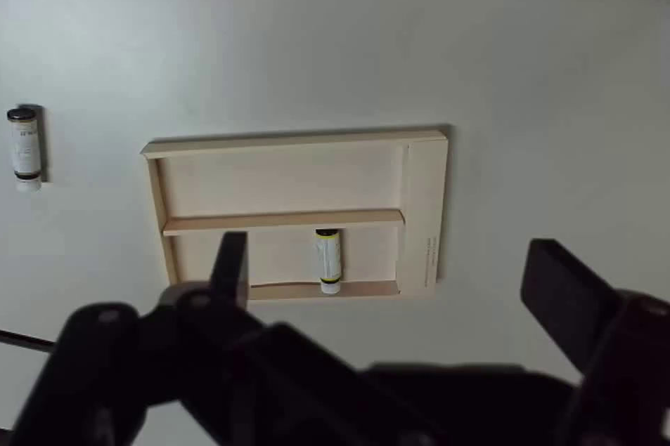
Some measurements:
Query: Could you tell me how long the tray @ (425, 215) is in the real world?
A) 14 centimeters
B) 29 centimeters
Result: B
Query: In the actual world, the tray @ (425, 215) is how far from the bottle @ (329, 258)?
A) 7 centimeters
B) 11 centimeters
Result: B
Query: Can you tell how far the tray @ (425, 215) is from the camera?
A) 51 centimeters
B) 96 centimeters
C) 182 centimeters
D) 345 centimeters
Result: A
